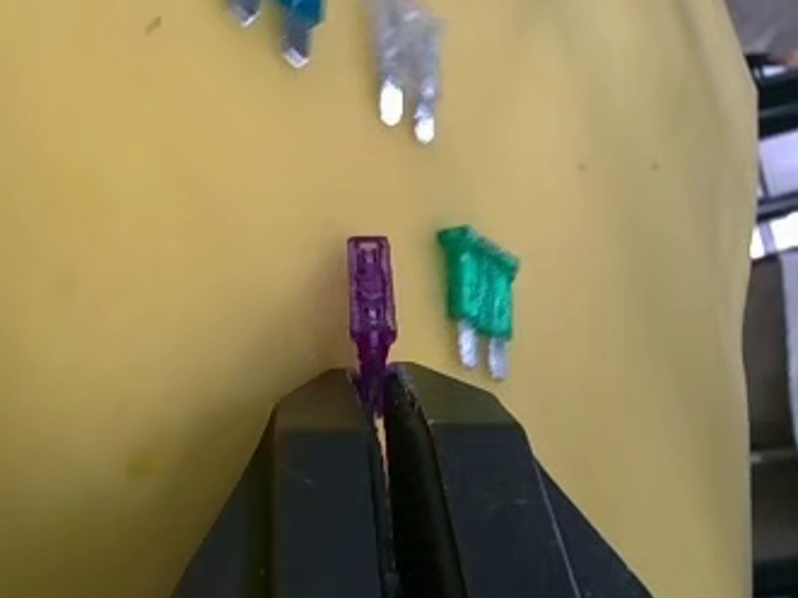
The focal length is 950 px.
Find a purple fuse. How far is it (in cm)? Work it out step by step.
Position in the image: (367, 295)
Opposite edges: (366, 236), (379, 416)
Apparent size = √((379 − 366)² + (416 − 236)²) = 180 px
True size ≈ 2.0 cm
Depth = focal length × true size ÷ apparent size = 950 × 2.0 ÷ 180 = 10.6 cm
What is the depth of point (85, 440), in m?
0.072
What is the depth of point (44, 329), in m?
0.072
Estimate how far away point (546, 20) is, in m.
0.203
